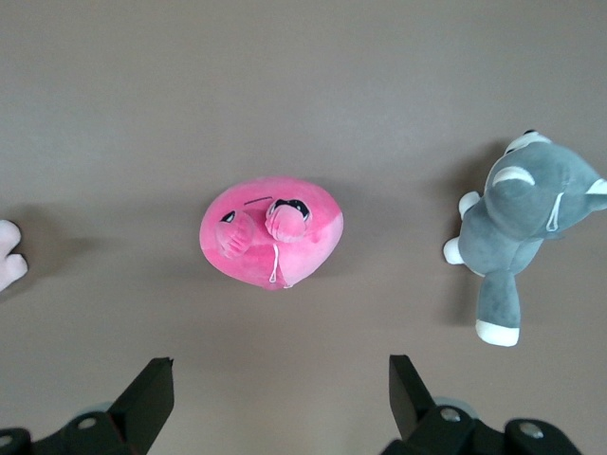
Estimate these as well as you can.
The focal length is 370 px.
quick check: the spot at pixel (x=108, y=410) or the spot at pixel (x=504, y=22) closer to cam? The spot at pixel (x=108, y=410), by the look of it.
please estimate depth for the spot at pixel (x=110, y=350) 0.618m.
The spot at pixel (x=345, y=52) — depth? Depth: 0.518m.
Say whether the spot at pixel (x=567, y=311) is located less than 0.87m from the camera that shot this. Yes
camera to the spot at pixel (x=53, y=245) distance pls The depth is 0.586m.
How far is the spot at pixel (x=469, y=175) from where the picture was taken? Somewhere near 0.543m.
